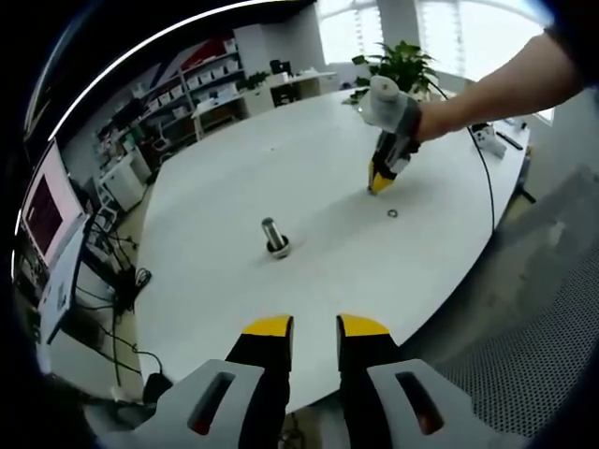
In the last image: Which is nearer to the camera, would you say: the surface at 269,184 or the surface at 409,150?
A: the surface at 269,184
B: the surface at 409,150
B: the surface at 409,150
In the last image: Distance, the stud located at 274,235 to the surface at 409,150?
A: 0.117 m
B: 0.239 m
B: 0.239 m
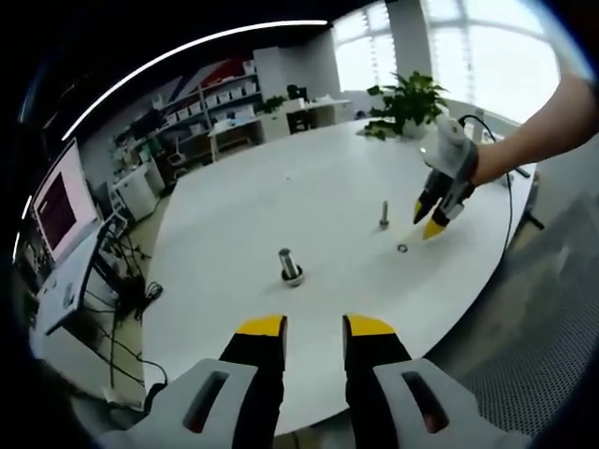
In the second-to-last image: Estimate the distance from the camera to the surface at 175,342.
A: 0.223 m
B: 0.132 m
A: 0.223 m
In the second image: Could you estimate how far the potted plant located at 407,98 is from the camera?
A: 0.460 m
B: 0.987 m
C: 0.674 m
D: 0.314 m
C: 0.674 m
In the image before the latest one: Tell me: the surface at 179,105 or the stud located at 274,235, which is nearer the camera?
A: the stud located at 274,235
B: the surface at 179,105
A: the stud located at 274,235
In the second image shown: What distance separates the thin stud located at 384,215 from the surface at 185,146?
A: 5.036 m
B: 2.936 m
A: 5.036 m
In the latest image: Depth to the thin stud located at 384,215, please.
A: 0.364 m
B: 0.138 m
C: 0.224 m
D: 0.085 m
A: 0.364 m
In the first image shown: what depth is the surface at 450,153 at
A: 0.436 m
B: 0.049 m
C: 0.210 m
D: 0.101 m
A: 0.436 m
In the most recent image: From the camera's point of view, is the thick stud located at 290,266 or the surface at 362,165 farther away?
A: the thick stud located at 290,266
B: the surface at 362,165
B: the surface at 362,165
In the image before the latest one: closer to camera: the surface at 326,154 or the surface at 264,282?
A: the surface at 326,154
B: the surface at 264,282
B: the surface at 264,282
